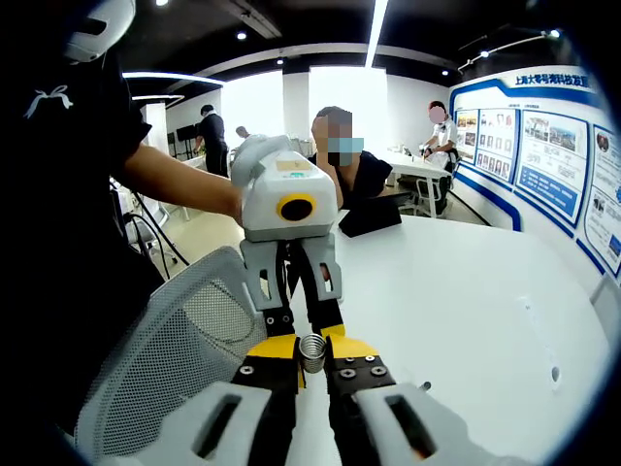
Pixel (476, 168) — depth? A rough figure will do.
around 250 cm
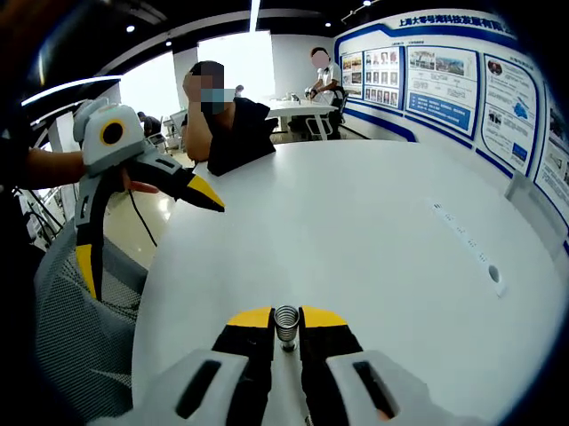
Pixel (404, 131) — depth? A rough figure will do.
around 213 cm
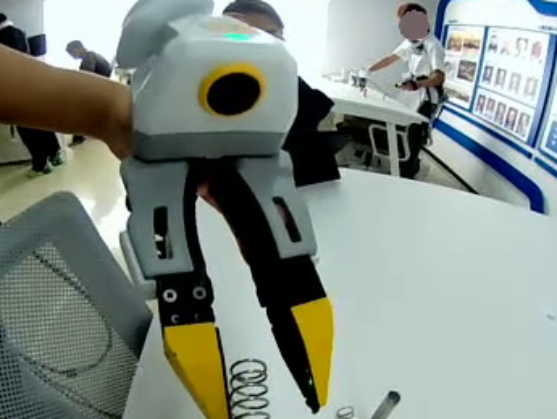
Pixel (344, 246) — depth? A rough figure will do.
around 50 cm
